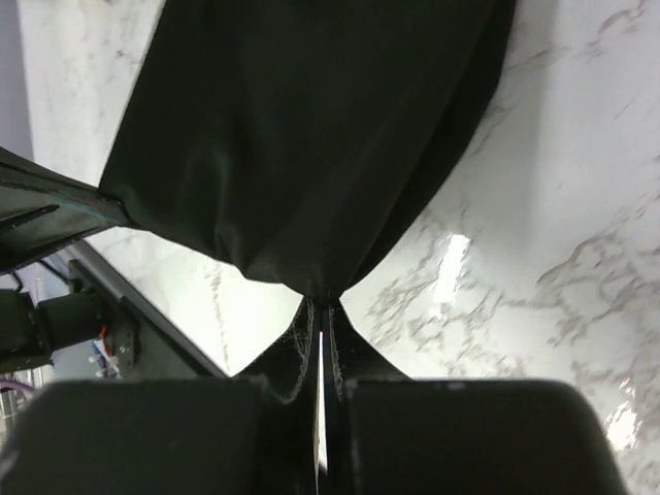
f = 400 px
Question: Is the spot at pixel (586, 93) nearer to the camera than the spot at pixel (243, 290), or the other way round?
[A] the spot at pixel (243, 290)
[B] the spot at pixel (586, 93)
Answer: B

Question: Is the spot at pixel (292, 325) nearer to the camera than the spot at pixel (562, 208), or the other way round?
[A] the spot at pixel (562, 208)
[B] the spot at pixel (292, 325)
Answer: B

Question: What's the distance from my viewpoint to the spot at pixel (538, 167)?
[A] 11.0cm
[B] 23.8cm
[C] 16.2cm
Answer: C

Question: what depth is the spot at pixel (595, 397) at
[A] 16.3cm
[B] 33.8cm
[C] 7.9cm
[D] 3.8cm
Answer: A

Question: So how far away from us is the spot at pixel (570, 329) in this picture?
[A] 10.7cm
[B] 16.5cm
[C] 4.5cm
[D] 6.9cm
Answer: B

